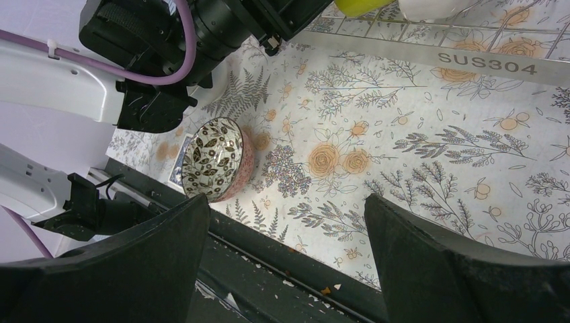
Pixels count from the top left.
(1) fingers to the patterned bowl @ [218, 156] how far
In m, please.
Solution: 0.297 metres.
